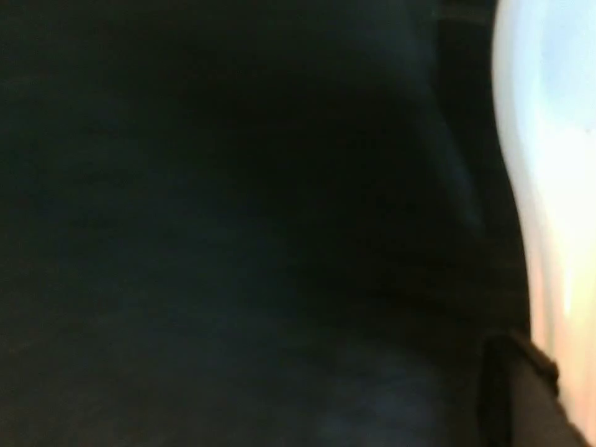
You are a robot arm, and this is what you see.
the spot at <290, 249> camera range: 13.7 cm.
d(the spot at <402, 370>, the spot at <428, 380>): 0.7 cm.
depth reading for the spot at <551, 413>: 8.0 cm.
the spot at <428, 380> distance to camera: 13.9 cm.
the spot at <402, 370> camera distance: 13.9 cm.
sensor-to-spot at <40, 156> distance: 14.1 cm.
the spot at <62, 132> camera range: 13.9 cm.
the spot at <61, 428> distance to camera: 15.5 cm.
